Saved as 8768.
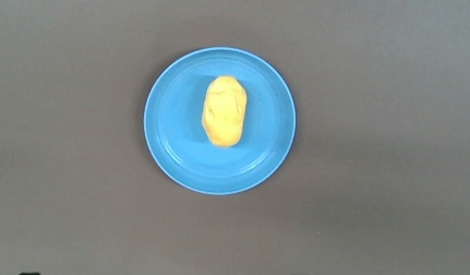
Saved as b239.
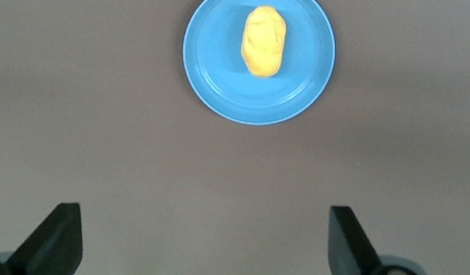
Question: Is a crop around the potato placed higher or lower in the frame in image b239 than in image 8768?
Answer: higher

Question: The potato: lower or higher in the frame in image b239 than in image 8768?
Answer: higher

